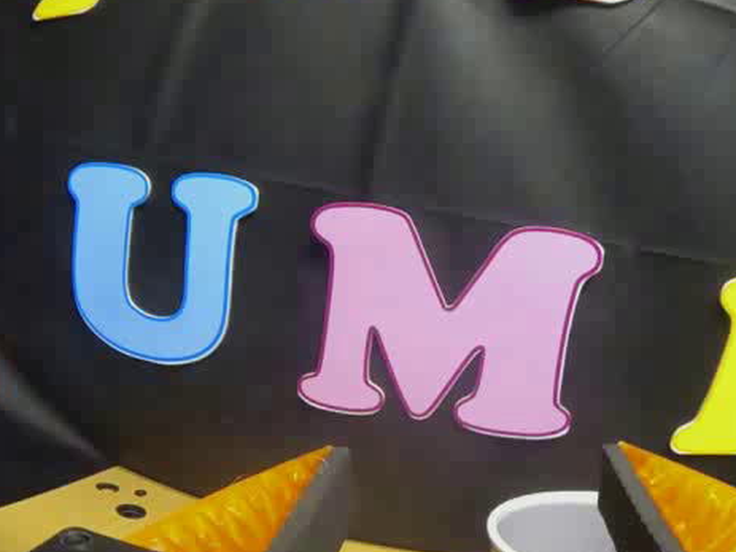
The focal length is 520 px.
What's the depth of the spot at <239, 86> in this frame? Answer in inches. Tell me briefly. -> 24.0 in or so.
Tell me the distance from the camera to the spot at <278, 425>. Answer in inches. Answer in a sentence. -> It's roughly 26.6 in from the lens.
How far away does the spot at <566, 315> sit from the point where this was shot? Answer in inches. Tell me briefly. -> Close to 22.0 in.
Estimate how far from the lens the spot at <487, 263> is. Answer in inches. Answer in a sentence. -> I'd say 22.4 in.
